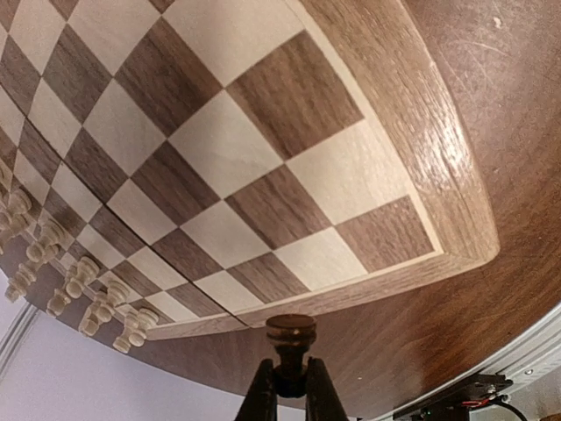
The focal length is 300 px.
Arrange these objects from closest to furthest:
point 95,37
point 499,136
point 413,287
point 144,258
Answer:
point 95,37, point 499,136, point 413,287, point 144,258

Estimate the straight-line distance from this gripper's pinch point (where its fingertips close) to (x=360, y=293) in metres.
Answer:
0.054

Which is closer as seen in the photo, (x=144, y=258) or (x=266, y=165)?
(x=266, y=165)

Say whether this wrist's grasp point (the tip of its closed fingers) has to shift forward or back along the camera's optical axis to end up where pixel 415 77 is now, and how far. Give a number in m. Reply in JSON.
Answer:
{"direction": "back", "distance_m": 0.024}

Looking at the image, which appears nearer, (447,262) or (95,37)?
(95,37)

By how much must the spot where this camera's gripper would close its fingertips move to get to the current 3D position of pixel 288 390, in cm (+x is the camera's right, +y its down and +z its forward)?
(-0.1, 0.3, -0.7)

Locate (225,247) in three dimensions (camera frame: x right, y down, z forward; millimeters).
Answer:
(-28, 12, 127)

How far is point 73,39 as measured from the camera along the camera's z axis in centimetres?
7.2

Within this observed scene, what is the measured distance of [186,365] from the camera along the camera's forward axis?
357 mm

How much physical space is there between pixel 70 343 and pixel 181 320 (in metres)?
0.476

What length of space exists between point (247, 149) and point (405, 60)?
55mm

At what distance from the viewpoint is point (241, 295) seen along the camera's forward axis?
0.493 ft

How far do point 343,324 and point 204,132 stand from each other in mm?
166

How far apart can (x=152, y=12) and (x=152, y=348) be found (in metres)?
0.387

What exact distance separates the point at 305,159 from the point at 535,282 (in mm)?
171

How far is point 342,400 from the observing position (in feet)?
1.125

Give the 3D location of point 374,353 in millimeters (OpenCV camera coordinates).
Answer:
(73, 113, 226)

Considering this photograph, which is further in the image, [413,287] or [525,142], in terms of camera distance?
[413,287]

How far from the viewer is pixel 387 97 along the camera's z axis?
2.93 inches

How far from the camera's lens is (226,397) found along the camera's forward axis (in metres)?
0.423

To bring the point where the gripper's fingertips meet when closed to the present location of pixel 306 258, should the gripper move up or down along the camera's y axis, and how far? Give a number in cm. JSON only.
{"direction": "up", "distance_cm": 3.7}

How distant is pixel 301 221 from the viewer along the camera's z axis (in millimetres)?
109

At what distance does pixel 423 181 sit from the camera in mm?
89

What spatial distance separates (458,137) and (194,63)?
82 millimetres

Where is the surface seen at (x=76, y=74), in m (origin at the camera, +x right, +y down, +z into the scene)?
(-0.079, -0.054, 0.082)

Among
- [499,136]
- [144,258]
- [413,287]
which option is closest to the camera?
[499,136]

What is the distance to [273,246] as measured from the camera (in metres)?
0.121
